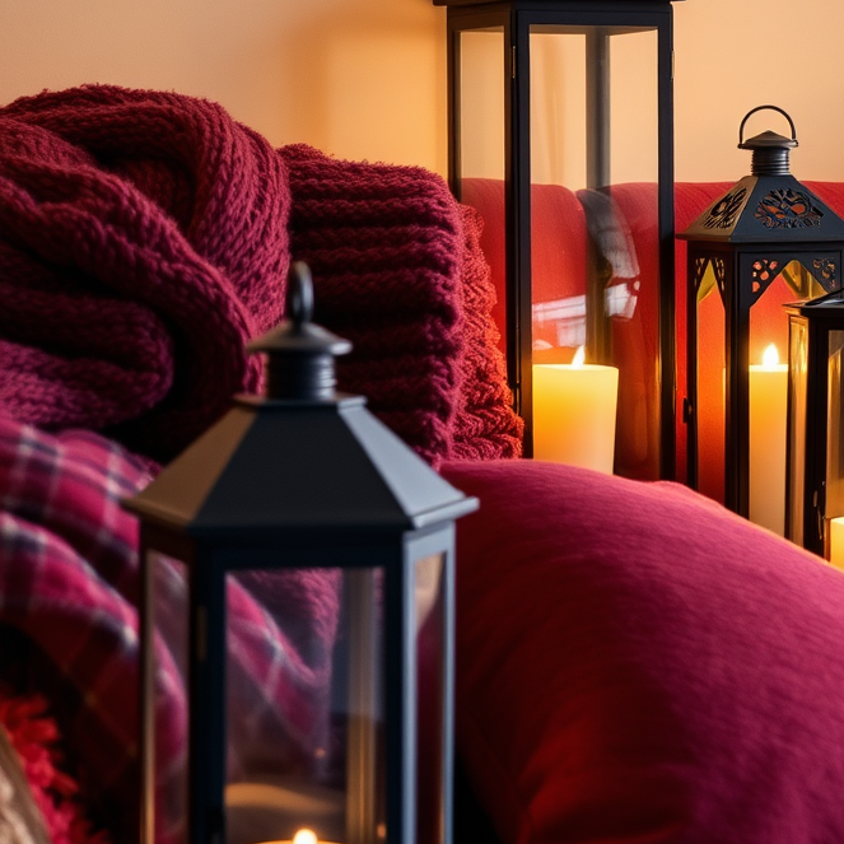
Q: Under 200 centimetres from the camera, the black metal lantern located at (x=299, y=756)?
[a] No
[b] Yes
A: [b]
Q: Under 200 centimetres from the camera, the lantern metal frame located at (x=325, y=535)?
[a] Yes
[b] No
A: [a]
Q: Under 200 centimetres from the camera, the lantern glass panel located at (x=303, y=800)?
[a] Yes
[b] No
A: [a]
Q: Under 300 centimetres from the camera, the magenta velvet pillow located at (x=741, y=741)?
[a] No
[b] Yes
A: [b]
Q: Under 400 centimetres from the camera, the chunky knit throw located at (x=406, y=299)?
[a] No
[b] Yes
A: [b]
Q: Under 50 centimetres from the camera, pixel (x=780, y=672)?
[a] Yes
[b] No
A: [b]
